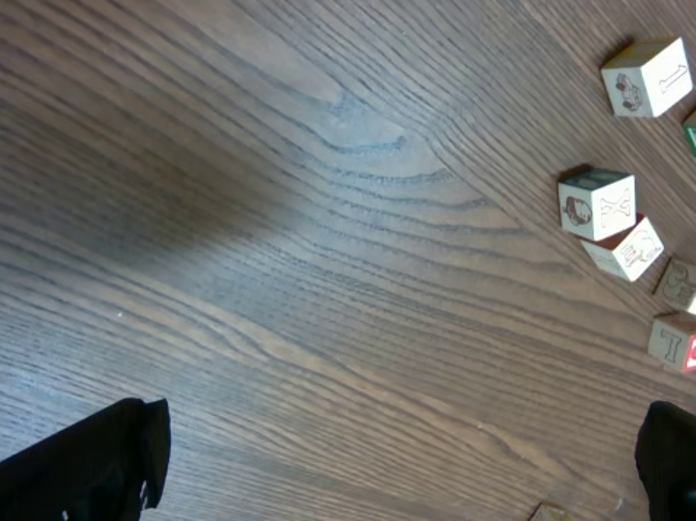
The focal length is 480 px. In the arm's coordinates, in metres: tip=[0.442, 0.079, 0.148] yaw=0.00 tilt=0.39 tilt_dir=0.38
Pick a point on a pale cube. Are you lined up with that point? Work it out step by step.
Pale cube: pixel (598, 191)
Going straight down, the gripper lands at: (271, 234)
Gap right in the image ≈ 0.176 m
Gap up in the image ≈ 0.017 m
Image right, in the arm's axes = (cos(yaw), sin(yaw)) = (cos(0.00), sin(0.00)) = (1.000, 0.000)
Image up, in the arm's axes = (-sin(yaw), cos(yaw)) = (0.000, 1.000)
Move = gap right × image right + gap up × image up = 0.176 × (1.000, 0.000) + 0.017 × (0.000, 1.000) = (0.176, 0.017) m
Target = tip + move = (0.442, 0.079) + (0.176, 0.017) = (0.618, 0.096) m
Length of the move = √(0.176² + 0.017²) = 0.177 m
Lined up (within 0.02 m)? 0.177 ≥ 0.02, so no
